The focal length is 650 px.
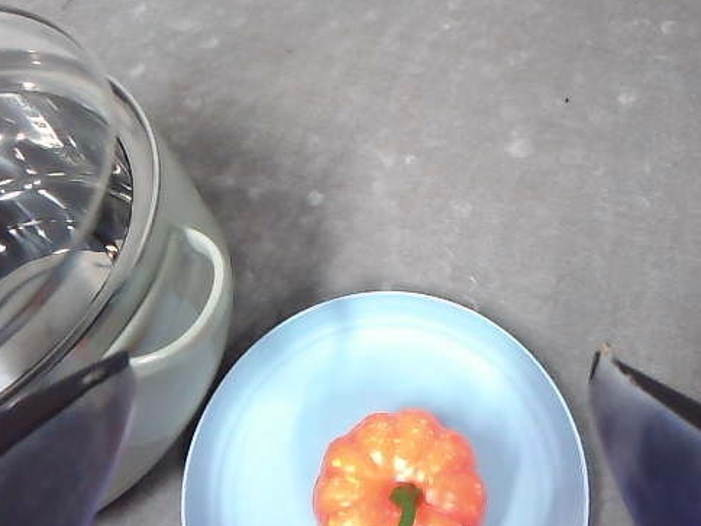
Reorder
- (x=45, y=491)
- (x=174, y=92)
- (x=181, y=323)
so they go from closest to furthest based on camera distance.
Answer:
1. (x=45, y=491)
2. (x=181, y=323)
3. (x=174, y=92)

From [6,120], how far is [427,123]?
270 mm

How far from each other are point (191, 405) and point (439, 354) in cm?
13.8

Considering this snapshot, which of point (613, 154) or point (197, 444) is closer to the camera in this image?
point (197, 444)

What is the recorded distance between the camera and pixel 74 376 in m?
0.114

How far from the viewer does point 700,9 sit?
0.490 metres

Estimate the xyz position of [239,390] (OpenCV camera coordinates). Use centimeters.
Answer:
(-6.1, 7.1, 36.6)

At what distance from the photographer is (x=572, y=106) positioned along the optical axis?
460mm

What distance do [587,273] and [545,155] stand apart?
0.094m

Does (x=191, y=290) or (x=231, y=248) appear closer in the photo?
(x=191, y=290)

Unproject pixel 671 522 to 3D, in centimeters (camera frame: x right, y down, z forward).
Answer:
(5.0, 4.1, 10.3)

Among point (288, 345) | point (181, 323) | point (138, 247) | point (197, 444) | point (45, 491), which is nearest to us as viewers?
point (45, 491)

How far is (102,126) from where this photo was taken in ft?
1.132

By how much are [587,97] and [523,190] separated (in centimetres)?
9.4

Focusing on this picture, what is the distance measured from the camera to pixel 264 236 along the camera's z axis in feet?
1.437

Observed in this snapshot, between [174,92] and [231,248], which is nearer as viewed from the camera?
[231,248]

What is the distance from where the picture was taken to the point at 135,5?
1.927 feet

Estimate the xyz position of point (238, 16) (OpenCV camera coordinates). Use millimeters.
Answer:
(-97, -212, 560)

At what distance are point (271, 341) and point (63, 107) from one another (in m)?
0.170

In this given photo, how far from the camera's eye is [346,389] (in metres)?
0.375

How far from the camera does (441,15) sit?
1.732 feet

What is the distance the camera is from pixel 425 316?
1.222 feet

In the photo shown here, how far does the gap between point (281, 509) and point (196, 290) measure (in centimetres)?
12.8
